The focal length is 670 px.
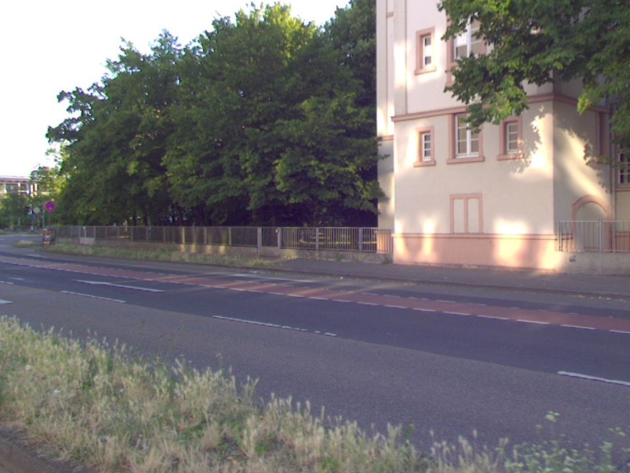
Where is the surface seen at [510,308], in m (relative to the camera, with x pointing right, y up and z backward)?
(3.58, -1.27, -11.99)

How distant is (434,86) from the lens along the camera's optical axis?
20.7 metres

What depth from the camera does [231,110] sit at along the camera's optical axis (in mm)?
26801

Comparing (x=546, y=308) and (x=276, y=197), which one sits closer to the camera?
(x=546, y=308)

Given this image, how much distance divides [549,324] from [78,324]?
6982 mm

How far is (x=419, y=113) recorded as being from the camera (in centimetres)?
2112

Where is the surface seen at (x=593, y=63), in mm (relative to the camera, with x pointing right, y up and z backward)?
(6352, 3828, -14643)

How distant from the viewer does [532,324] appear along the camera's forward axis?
32.3 ft

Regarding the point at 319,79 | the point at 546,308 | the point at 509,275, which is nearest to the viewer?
the point at 546,308

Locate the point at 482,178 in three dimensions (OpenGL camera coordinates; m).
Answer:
(4.96, 1.67, -19.37)

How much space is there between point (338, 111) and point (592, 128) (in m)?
11.3

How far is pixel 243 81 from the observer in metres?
27.6

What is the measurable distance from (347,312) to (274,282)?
7.24 m

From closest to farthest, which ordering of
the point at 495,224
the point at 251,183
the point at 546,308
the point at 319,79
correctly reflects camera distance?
the point at 546,308, the point at 495,224, the point at 251,183, the point at 319,79

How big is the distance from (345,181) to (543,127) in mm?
10198

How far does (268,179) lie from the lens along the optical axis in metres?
27.4

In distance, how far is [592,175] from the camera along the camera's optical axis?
19.2 m

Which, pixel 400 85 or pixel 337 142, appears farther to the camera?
pixel 337 142

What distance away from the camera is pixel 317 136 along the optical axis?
27140 mm

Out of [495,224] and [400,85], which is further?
[400,85]

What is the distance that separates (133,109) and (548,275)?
20.5m

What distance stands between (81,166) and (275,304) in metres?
24.1

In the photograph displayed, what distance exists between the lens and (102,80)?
1580 inches
